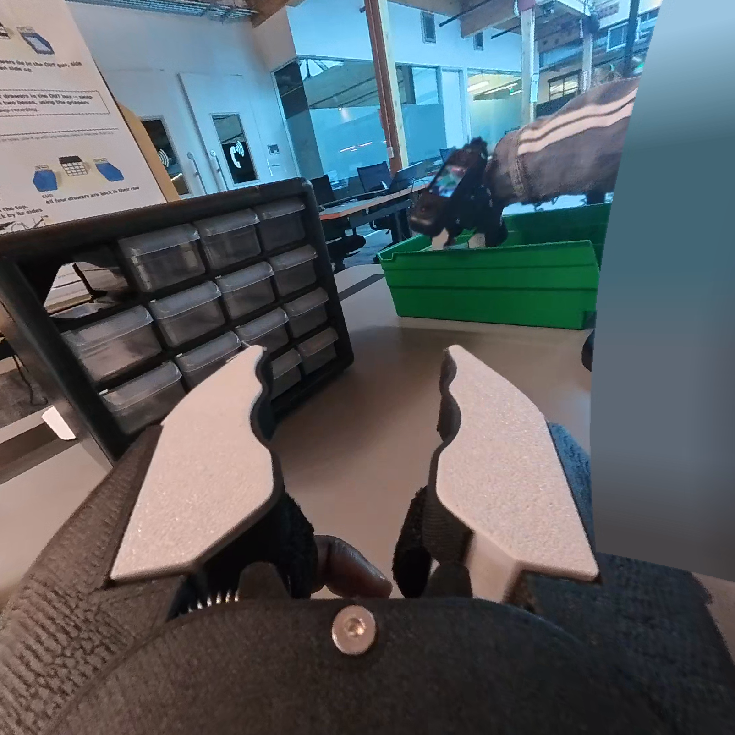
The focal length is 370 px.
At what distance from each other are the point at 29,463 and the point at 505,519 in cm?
54.1

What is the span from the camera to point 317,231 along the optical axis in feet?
1.271

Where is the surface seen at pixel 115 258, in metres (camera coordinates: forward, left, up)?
(0.257, 0.177, 0.076)

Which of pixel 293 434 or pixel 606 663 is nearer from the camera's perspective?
pixel 606 663

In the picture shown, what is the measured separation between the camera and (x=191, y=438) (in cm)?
8.5

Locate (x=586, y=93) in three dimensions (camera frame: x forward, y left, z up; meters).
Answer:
(0.388, -0.222, 0.277)

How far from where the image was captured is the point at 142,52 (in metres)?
4.005

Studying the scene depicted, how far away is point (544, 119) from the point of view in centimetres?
41.6

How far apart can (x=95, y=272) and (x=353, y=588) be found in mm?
312

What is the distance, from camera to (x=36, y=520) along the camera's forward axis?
31.4cm

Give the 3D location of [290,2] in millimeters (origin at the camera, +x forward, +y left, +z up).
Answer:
(4523, 931, 4352)

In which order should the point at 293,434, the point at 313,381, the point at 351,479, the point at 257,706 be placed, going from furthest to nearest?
the point at 313,381
the point at 293,434
the point at 351,479
the point at 257,706

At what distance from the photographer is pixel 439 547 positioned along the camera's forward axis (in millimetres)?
75

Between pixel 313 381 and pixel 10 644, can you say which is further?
pixel 313 381

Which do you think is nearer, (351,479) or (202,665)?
(202,665)

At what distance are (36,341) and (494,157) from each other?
1.582ft

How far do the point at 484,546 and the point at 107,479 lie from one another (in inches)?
2.96

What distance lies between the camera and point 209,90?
181.33 inches

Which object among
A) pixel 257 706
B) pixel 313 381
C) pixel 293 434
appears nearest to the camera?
pixel 257 706

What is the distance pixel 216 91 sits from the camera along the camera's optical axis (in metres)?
4.669

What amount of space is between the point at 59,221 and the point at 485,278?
526 millimetres

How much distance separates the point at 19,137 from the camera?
0.427 metres

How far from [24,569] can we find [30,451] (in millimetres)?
228
